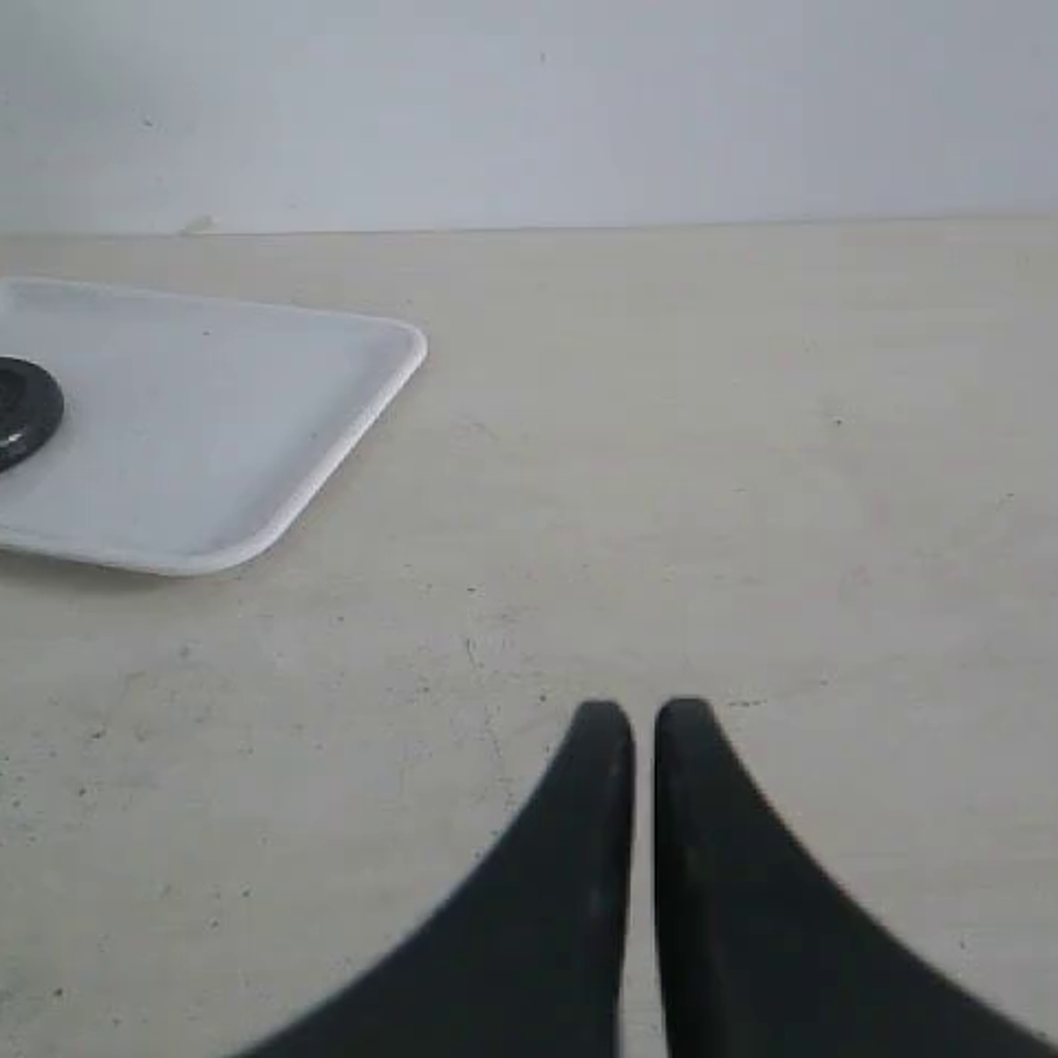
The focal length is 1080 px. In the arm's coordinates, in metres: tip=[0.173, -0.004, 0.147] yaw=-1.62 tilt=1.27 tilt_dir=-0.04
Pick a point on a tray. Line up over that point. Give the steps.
Tray: at (223, 422)
Spot straight below the gripper: below the picture
Offset right in the picture ≈ -0.193 m
Offset up in the picture ≈ 0.330 m
Picture right, in the arm's axes = (cos(yaw), sin(yaw)) = (cos(-1.62), sin(-1.62)) = (-0.049, -0.999)
Picture up, in the arm's axes = (-sin(yaw), cos(yaw)) = (0.999, -0.049)
Move = offset right × picture right + offset up × picture up = -0.193 × (-0.049, -0.999) + 0.330 × (0.999, -0.049) = (0.339, 0.177) m
Target = tip + move = (0.173, -0.004) + (0.339, 0.177) = (0.512, 0.173) m
Distance to move = √(0.339² + 0.177²) = 0.382 m
Lined up before the move (within 0.02 m)? 0.382 ≥ 0.02, so no
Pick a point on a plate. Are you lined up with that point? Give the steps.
Plate: at (1, 417)
Spot straight below the gripper: below the picture
Offset right in the picture ≈ -0.274 m
Offset up in the picture ≈ 0.306 m
Picture right, in the arm's axes = (cos(yaw), sin(yaw)) = (cos(-1.62), sin(-1.62)) = (-0.049, -0.999)
Picture up, in the arm's axes = (-sin(yaw), cos(yaw)) = (0.999, -0.049)
Move = offset right × picture right + offset up × picture up = -0.274 × (-0.049, -0.999) + 0.306 × (0.999, -0.049) = (0.319, 0.259) m
Target = tip + move = (0.173, -0.004) + (0.319, 0.259) = (0.492, 0.255) m
Distance to move = √(0.319² + 0.259²) = 0.411 m
Lined up (within 0.02 m)? 0.411 ≥ 0.02, so no
